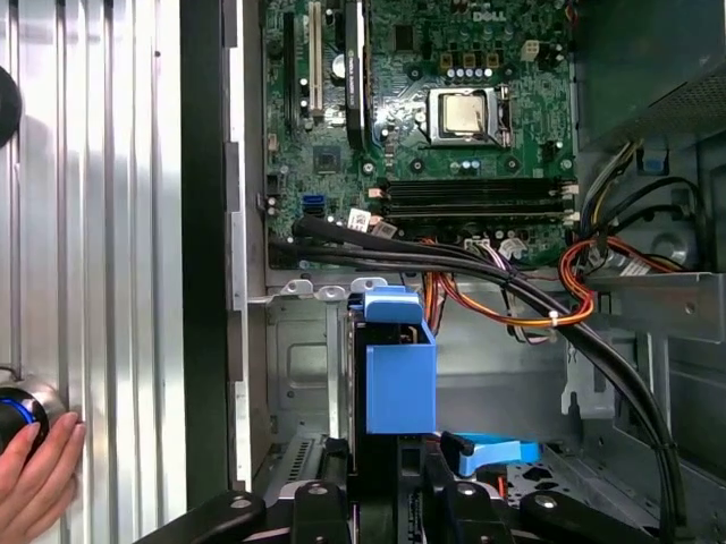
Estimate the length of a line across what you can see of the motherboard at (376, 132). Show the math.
Real size ≈ 24.3 cm
Edges: (267, 132), (572, 132)
Apparent size = 572 - 267 = 305 px
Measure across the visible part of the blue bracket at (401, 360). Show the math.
Real size ≈ 2.0 cm
Edges: (367, 361), (436, 359)
Apparent size = sqrt((436 - 367)^2 + (361 - 359)^2) = 69 px
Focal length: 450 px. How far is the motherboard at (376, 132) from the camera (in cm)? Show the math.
Distance from the camera = focal length * real size / apparent size = 450 * 24.3 / 305 = 35.9 cm
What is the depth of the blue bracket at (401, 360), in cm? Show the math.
Distance from the camera = focal length * real size / apparent size = 450 * 2.0 / 69 = 13.0 cm
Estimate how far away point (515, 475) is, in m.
0.316
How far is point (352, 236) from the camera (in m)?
0.283
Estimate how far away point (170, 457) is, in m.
0.365
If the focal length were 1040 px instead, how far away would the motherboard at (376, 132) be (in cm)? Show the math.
Distance from the camera = focal length * real size / apparent size = 1040 * 24.3 / 305 = 82.9 cm
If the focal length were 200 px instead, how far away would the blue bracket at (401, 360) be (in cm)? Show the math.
Distance from the camera = focal length * real size / apparent size = 200 * 2.0 / 69 = 5.8 cm
